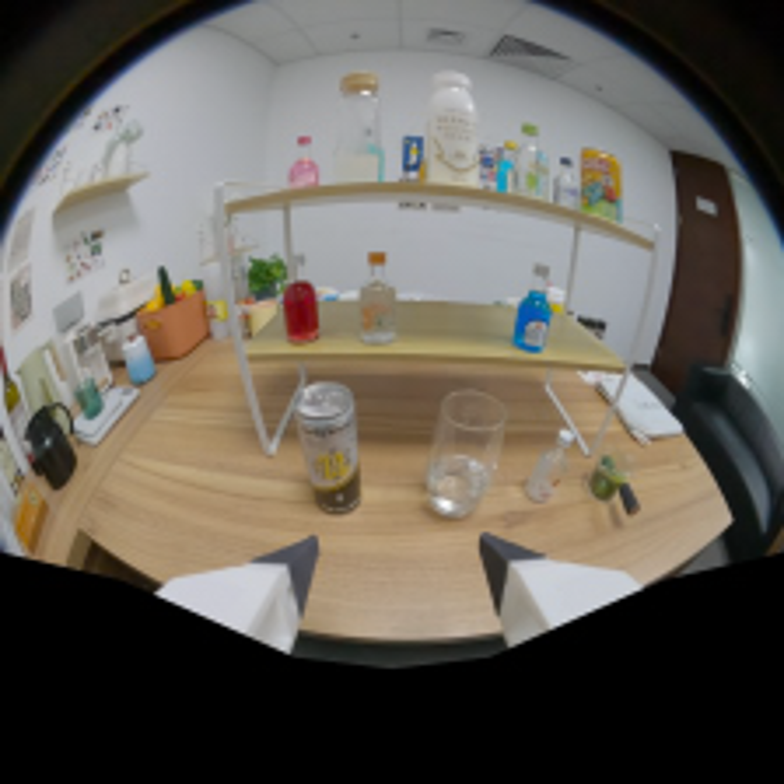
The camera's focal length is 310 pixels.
Query: To approach the blue bottle at x=533, y=327 from the side away from the red bottle at x=299, y=309, do I come in from the right or left, in the camera view?
A: left
B: right
Result: B
Query: Would a leftward swipe starting at the red bottle at x=299, y=309, as seen by the camera, head toward the blue bottle at x=533, y=327?
A: yes
B: no
Result: B
